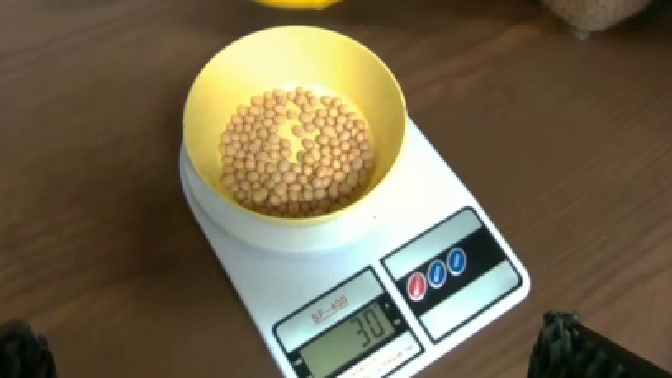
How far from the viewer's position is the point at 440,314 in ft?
1.035

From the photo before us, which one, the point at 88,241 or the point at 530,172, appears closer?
the point at 88,241

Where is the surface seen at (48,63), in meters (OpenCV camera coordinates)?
(-0.219, -0.096, 0.387)

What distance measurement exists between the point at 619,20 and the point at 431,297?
0.849ft

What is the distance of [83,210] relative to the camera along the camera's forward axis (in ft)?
1.120

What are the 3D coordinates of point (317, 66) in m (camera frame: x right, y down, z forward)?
(-0.011, -0.074, 0.322)

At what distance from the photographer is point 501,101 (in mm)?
394

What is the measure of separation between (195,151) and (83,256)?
117 millimetres

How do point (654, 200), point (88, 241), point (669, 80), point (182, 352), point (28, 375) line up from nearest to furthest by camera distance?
point (28, 375)
point (182, 352)
point (88, 241)
point (654, 200)
point (669, 80)

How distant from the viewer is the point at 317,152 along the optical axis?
31.9 cm

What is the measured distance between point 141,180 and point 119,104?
65 millimetres

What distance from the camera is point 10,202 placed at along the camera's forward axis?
0.340 metres

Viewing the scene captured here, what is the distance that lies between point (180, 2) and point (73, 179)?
0.551ft

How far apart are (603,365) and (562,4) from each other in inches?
15.19

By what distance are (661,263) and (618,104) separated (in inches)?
4.58

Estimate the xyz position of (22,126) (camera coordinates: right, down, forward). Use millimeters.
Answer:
(-225, -45, 364)

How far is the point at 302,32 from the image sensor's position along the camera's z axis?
0.304 m

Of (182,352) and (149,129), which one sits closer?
(182,352)

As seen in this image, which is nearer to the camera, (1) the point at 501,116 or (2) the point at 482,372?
(2) the point at 482,372

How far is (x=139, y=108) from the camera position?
0.376m

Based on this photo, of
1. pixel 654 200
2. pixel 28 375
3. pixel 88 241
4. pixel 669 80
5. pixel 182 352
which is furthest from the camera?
pixel 669 80

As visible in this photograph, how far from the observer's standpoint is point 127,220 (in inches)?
13.41

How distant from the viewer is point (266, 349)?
314mm
